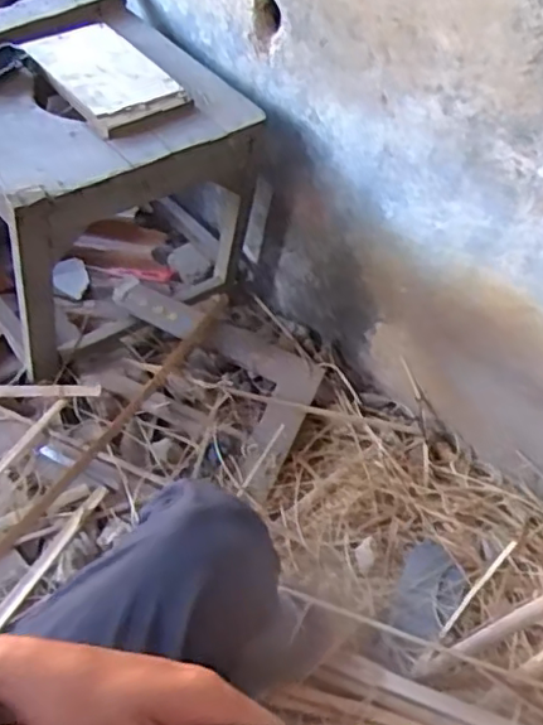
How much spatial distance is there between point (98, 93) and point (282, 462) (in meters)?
0.646

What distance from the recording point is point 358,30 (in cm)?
98.5

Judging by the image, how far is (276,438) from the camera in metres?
1.200

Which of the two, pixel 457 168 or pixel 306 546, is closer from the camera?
pixel 457 168

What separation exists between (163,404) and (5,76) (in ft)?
1.870

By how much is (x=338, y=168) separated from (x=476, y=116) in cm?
25.9

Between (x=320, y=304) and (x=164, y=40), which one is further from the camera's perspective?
(x=320, y=304)

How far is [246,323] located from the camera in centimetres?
142.3

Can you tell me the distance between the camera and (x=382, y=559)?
44.47 inches

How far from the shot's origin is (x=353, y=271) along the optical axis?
4.088 ft

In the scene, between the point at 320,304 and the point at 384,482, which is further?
the point at 320,304

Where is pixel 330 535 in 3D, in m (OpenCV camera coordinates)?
(0.089, 0.262, 1.143)

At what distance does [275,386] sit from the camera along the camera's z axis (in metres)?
1.263

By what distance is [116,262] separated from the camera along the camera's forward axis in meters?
1.471

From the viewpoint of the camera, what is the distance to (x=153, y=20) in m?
1.245

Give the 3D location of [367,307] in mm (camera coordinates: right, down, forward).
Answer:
(164, -97, 1266)

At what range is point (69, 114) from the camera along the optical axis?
1.076 meters

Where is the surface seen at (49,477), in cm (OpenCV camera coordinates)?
(-34.0, 17.4, 112.2)

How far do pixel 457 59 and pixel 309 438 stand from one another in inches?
25.01

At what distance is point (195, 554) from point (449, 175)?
0.687 meters

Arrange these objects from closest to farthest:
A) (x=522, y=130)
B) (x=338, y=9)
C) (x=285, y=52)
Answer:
1. (x=522, y=130)
2. (x=338, y=9)
3. (x=285, y=52)

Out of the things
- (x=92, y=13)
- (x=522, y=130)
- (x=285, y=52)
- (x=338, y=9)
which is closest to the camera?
(x=522, y=130)

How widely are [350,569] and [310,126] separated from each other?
672 millimetres
